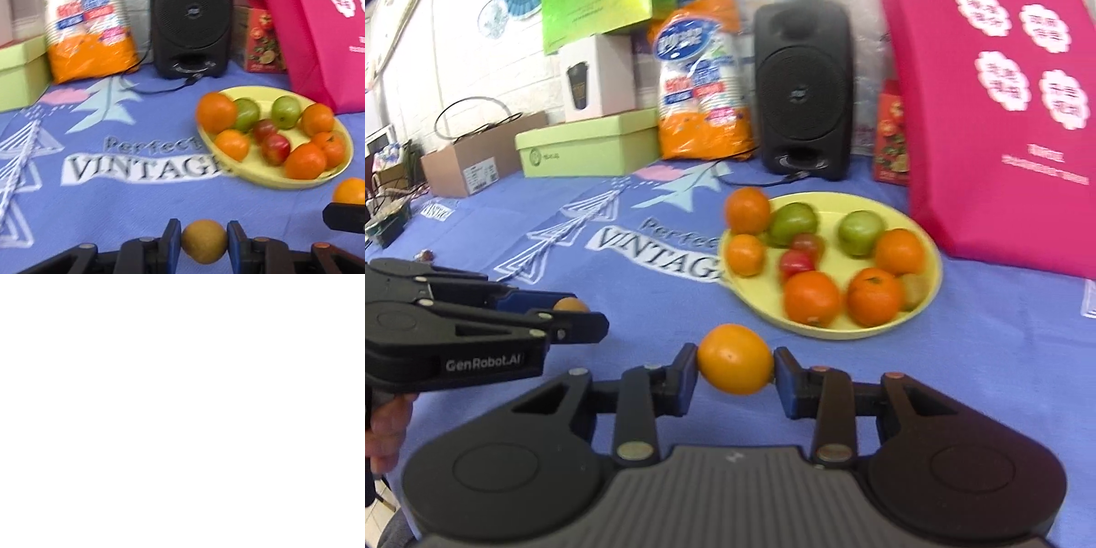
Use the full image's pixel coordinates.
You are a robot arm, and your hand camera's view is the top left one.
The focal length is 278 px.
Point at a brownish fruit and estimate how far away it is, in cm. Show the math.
Location: (203, 242)
Edge pixels: (189, 223), (221, 258)
Size in the image = √((221 − 189)² + (258 − 223)²) = 47 px
True size ≈ 2.5 cm
Depth = focal length × true size ÷ size in the image = 278 × 2.5 ÷ 47 = 14.8 cm
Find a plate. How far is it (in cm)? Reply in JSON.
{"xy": [268, 175], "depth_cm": 24.5}
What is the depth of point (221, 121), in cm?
27.4
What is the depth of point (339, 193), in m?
0.17
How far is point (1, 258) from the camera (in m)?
0.16
